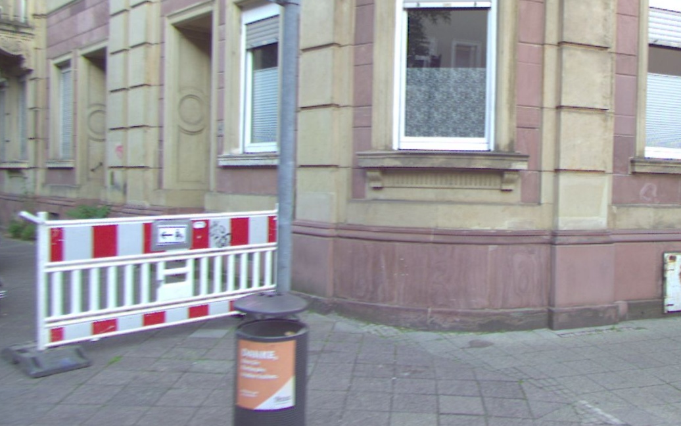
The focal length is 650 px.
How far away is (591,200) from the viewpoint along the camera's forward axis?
20.6ft

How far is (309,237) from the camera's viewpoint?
6.98 metres

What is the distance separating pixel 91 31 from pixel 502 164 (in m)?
9.07

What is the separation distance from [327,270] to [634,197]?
10.9ft

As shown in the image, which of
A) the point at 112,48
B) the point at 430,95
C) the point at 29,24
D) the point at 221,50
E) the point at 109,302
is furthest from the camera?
the point at 29,24

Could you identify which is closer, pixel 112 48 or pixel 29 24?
pixel 112 48

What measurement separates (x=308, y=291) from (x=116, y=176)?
5.46 metres

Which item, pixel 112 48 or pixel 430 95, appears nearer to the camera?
pixel 430 95

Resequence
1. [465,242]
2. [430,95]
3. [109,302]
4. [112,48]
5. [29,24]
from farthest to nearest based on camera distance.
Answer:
[29,24] → [112,48] → [109,302] → [430,95] → [465,242]

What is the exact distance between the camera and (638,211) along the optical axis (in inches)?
260

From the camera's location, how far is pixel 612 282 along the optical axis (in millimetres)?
6323

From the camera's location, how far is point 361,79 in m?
6.62

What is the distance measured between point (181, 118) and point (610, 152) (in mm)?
6329

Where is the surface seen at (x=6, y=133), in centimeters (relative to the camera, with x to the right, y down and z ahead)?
(-761, -178, 1602)

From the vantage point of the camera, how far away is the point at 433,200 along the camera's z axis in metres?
6.25

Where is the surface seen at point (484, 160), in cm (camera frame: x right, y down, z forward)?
(136, -48, 603)

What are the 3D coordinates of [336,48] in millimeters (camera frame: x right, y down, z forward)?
(-24, -1631, 6730)

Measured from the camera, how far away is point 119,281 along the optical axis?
8535mm

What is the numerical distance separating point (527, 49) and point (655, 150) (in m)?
2.06

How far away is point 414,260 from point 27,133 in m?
11.4

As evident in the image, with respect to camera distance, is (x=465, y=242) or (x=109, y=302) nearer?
(x=465, y=242)

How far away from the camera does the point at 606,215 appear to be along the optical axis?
6349 millimetres

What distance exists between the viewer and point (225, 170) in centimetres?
873
